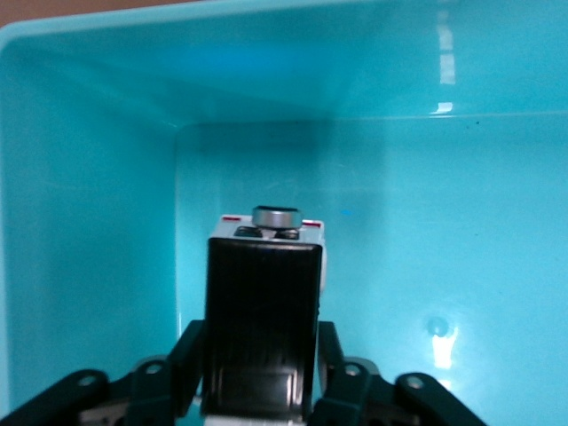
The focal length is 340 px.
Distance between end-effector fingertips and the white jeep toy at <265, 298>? 5.1 centimetres.
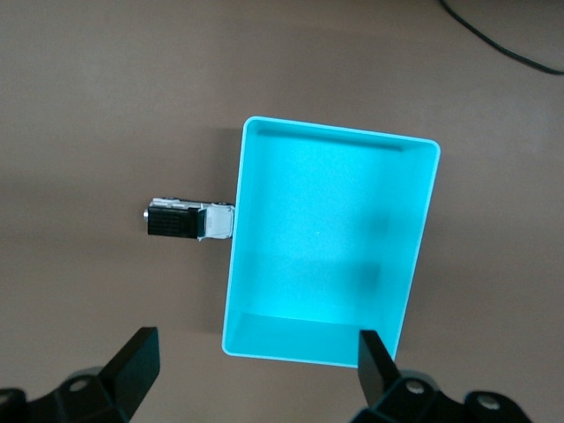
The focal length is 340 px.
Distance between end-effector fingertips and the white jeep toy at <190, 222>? 32.7 centimetres.
